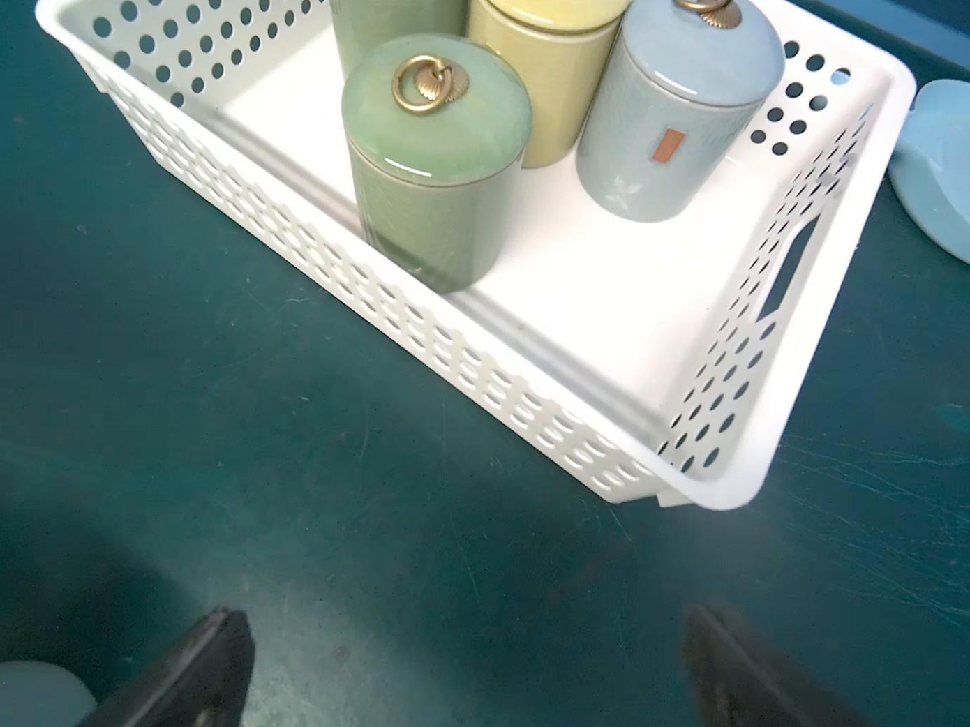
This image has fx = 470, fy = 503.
Input: To get my fingers lined up with the pale blue canister near column 694, row 72, which way and how far do I move sideways?
Output: 4.2 in right or so.
Input: What forward advance puts the fingertips level with the white basket near column 620, row 342?
Output: About 7.4 in, forward only.
Input: How far past the fingertips, in the pointing direction, is the yellow canister near column 545, row 23?
Output: Something like 8.2 in.
Input: How should I move — left/right, up/down — so the gripper aims at the yellow canister near column 545, row 23?
Output: Go 1.5 in right and 5.1 in up.
Input: Does reaching the white basket near column 620, row 342 mean moving the hand left or right?
Output: I'm going with right.
